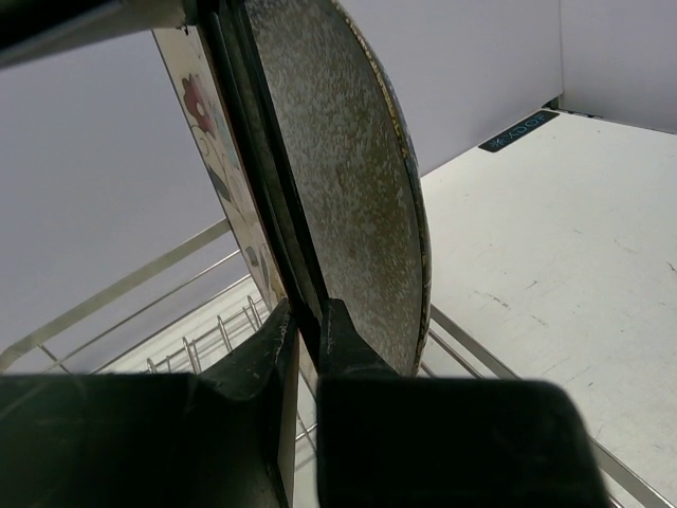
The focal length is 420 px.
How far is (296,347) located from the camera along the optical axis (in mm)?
102

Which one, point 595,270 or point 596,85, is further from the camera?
point 596,85

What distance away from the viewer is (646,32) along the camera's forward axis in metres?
0.447

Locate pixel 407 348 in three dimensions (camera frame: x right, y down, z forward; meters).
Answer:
(0.037, 0.044, 0.200)

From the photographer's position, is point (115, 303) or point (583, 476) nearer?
point (583, 476)

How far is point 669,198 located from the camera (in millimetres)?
367

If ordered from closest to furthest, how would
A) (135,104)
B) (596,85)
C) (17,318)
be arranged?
(135,104) → (17,318) → (596,85)

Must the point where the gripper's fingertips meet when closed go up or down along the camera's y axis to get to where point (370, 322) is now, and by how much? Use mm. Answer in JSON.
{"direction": "down", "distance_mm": 21}

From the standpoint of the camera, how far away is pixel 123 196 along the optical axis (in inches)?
16.68

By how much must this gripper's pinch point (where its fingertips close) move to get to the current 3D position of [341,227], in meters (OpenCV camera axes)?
(0.012, -0.035, 0.102)

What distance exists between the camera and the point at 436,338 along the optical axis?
13.61 inches

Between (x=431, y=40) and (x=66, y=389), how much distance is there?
20.90 inches

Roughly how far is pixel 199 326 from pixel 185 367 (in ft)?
0.191

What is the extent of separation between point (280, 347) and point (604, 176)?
0.448 metres

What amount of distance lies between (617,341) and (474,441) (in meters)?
0.323

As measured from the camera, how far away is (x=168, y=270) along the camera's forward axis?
480mm

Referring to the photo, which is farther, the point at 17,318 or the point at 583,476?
the point at 17,318

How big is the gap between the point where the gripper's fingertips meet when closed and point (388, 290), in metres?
0.074

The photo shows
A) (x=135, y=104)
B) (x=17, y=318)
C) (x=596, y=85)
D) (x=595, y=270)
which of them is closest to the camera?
(x=595, y=270)

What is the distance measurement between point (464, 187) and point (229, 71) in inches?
17.08

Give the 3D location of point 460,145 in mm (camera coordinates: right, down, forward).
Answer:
(174, -151, 554)

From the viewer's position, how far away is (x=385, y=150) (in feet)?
0.600

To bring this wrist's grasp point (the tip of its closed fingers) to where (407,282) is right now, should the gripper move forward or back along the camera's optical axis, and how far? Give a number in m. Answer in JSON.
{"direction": "forward", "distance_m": 0.039}

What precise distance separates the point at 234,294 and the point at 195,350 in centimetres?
8.3

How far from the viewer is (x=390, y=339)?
223mm

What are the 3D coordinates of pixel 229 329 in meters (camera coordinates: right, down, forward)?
(-0.110, 0.077, 0.449)

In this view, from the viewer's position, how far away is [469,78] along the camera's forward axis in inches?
20.32
